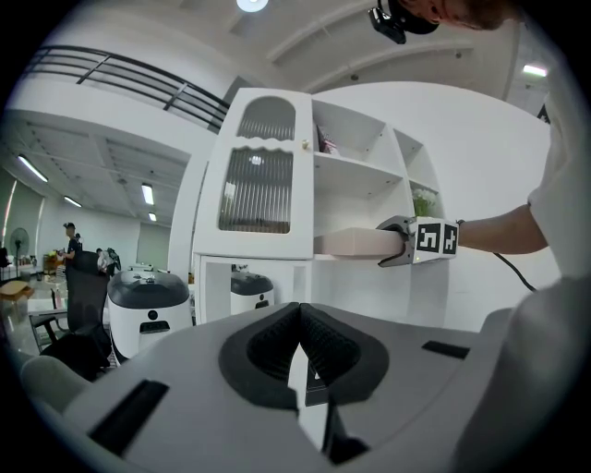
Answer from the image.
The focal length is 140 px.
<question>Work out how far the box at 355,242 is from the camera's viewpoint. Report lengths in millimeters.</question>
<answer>approx. 275 mm</answer>
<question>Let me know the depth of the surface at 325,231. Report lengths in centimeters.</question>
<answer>approx. 61.7 cm</answer>
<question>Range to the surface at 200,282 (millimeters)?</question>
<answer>approx. 301 mm</answer>
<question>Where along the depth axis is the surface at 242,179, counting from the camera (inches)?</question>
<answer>approx. 13.5 in</answer>
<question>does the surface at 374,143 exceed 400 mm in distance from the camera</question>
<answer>yes</answer>
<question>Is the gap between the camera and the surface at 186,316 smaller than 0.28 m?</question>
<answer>no</answer>
